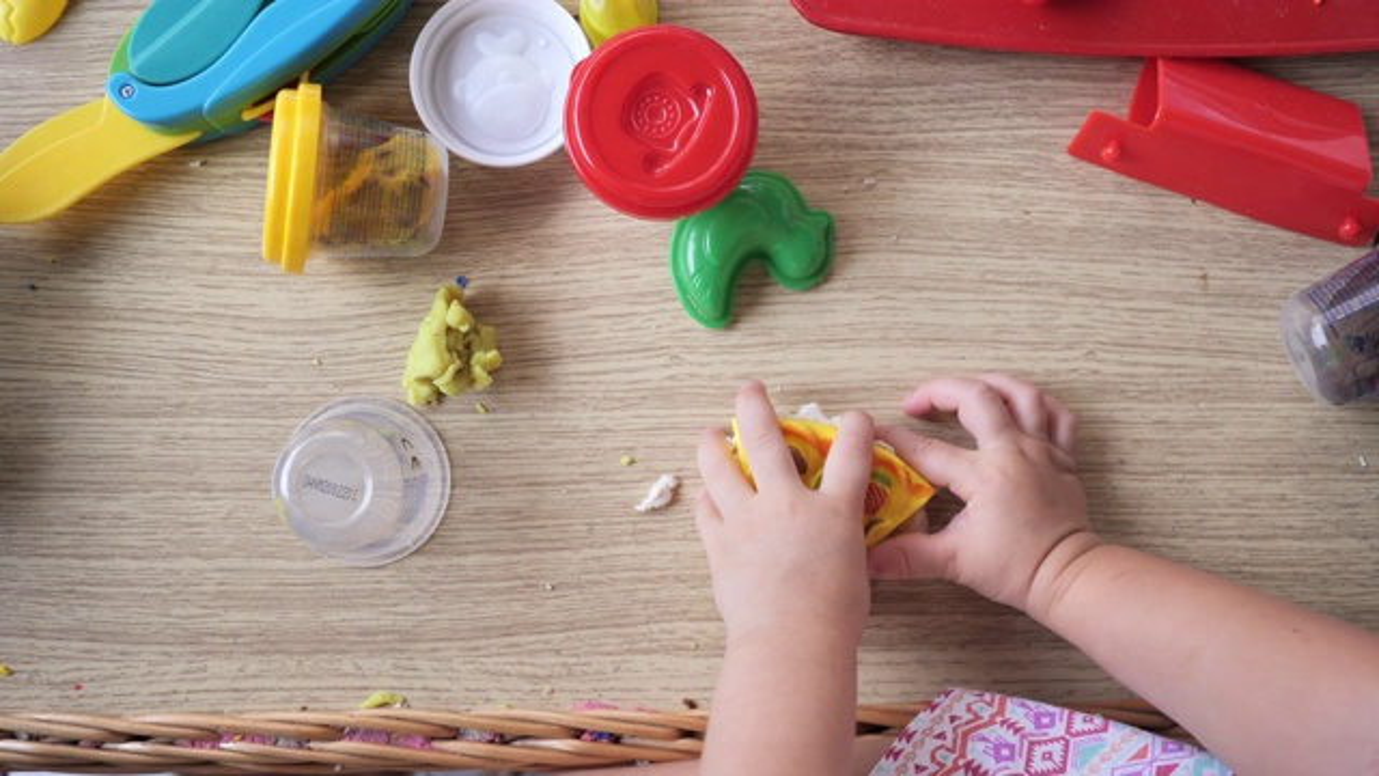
true distance the round lid at pixel (x=660, y=121) to the small plastic container at pixel (x=350, y=184): 0.106 meters.
the yellow play dough at pixel (x=449, y=352) width estimate: 0.029 meters.
distance from camera to the round lid at pixel (x=660, y=121): 0.681 meters.
the small plastic container at pixel (x=350, y=184) observed depth: 0.686 meters.
the small plastic container at pixel (x=350, y=184) width (real): 0.060 meters.
required jaw opening for the round lid at pixel (x=660, y=121): 0.063 meters.
